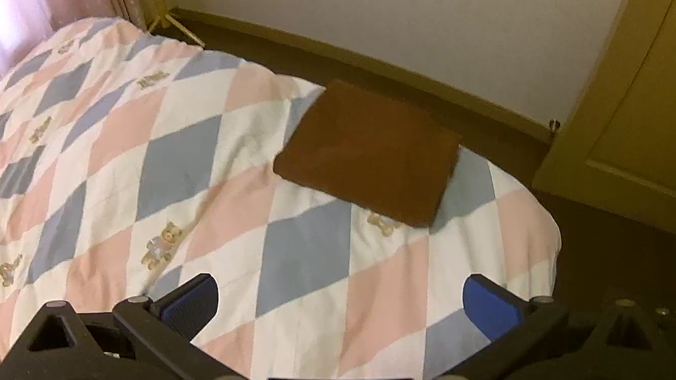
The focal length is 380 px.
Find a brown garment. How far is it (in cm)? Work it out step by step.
Location: (361, 146)
Opposite edges: (299, 124), (448, 179)
Size in the image = sqrt((448 - 299)^2 + (179 - 124)^2) = 159 px
Actual size ≈ 26.3 cm
Depth = focal length * actual size / size in the image = 380 * 26.3 / 159 = 62.9 cm
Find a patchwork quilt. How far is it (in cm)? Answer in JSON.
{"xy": [111, 172], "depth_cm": 57.0}
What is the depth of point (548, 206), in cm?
128.3
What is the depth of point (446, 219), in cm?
56.2
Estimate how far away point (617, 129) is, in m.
0.968
